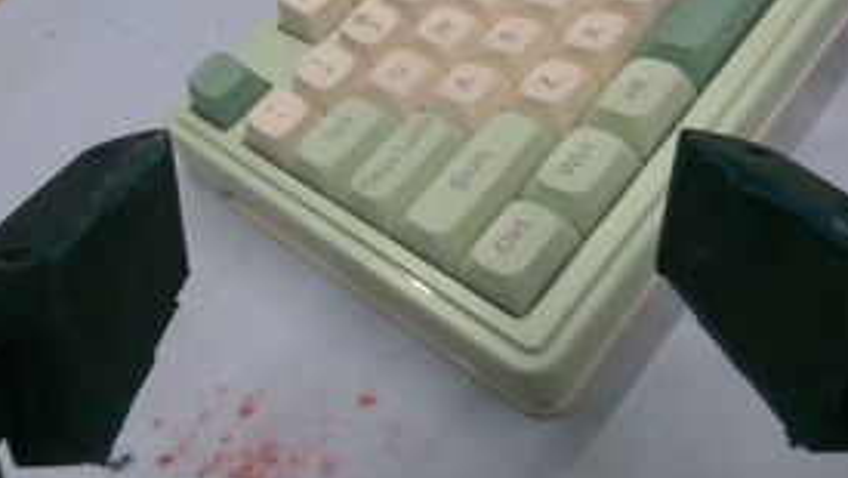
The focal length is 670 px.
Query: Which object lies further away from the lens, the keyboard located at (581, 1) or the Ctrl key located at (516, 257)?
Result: keyboard
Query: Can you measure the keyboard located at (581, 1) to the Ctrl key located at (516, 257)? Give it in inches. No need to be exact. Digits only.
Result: 3
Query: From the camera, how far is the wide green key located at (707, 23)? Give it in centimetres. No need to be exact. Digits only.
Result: 16
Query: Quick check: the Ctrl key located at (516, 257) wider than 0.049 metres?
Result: nope
